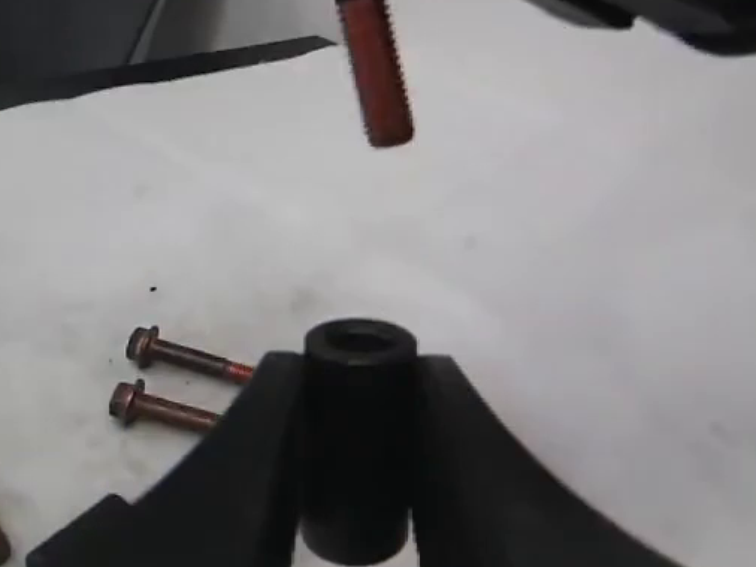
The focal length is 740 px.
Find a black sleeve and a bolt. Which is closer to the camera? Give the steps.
Black sleeve: pixel (356, 469), depth ≈ 10.7 cm
Bolt: pixel (374, 69), depth ≈ 12.8 cm
Compare the depths: 10.7 < 12.8
Closer to the camera: black sleeve
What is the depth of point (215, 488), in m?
0.08
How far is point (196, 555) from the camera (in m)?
0.06
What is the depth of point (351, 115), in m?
0.67
